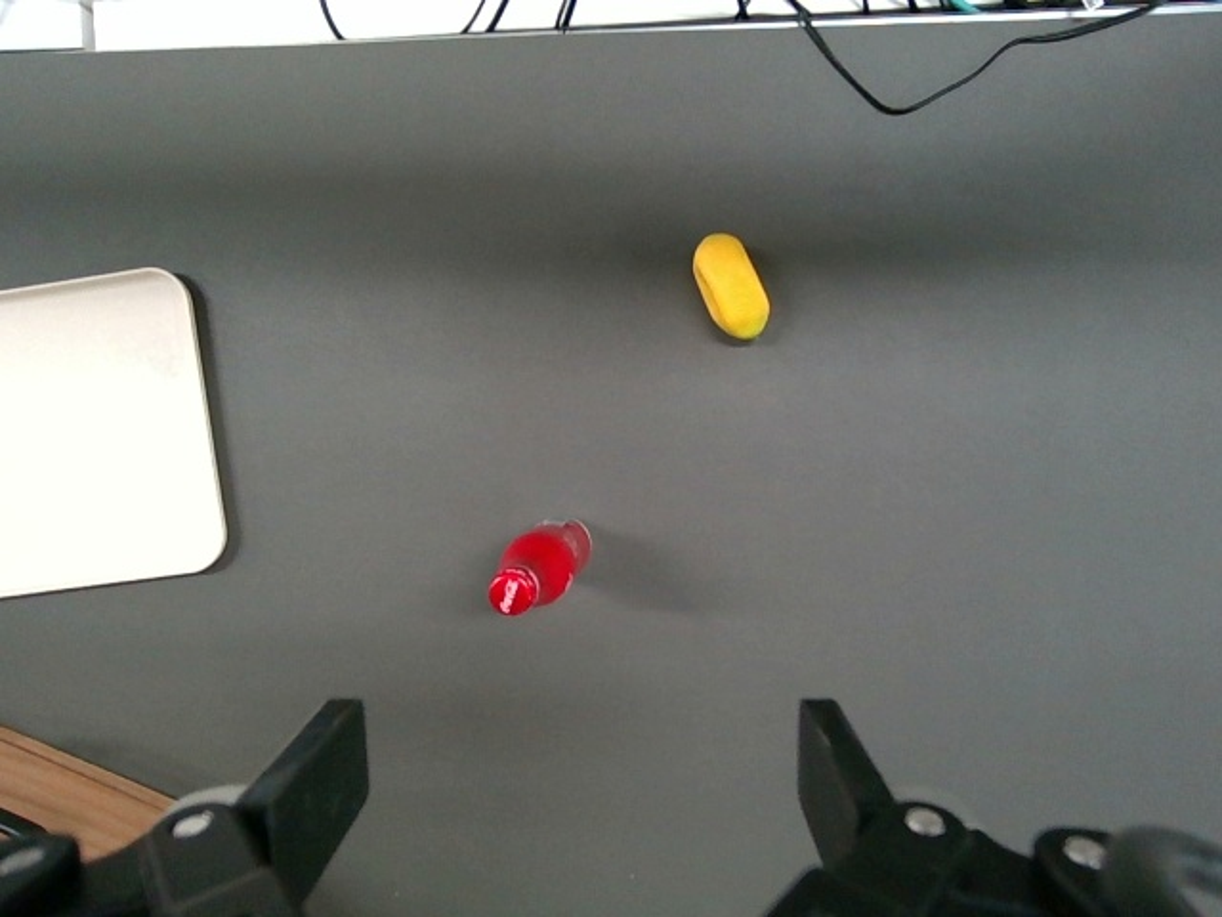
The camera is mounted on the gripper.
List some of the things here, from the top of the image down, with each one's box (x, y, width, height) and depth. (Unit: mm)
- yellow object: [693, 233, 76, 107], 574 mm
- red bottle: [489, 520, 103, 95], 508 mm

